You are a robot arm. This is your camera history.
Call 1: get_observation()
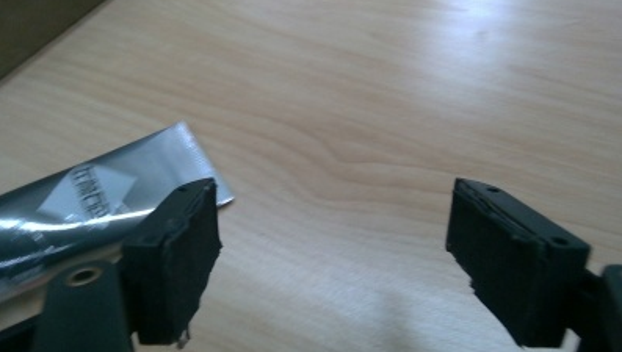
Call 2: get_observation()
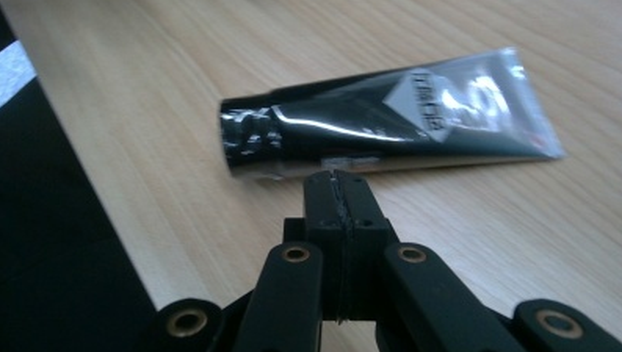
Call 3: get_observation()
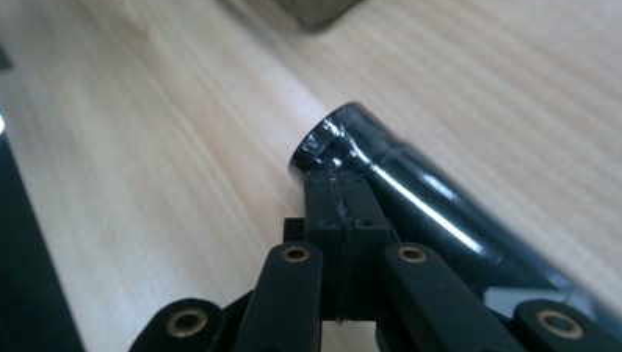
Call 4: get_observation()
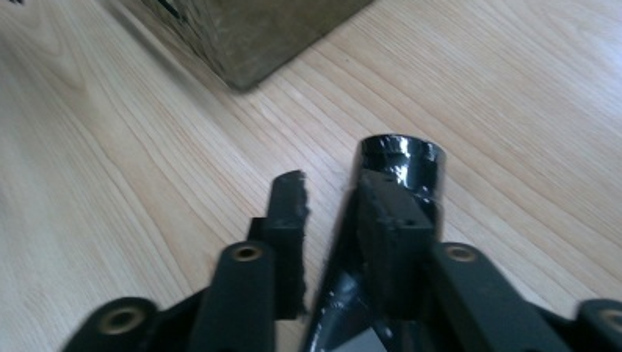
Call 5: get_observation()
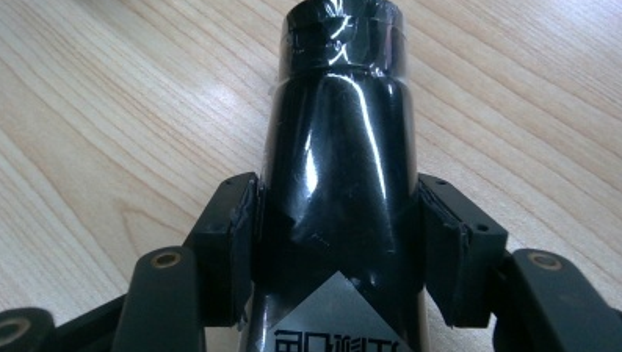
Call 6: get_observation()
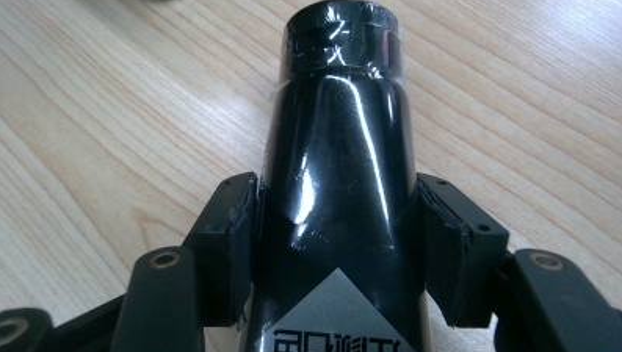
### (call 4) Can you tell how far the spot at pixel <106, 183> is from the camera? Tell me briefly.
Measured from the camera, the spot at pixel <106, 183> is 7.0 inches away.

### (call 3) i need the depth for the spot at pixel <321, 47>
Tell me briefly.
In camera coordinates, the spot at pixel <321, 47> has a depth of 6.9 inches.

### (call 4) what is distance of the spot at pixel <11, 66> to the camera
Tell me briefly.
The spot at pixel <11, 66> lies at roughly 8.7 inches from the camera.

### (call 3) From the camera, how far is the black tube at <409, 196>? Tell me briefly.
The camera sees the black tube at <409, 196> at a depth of 4.0 inches.

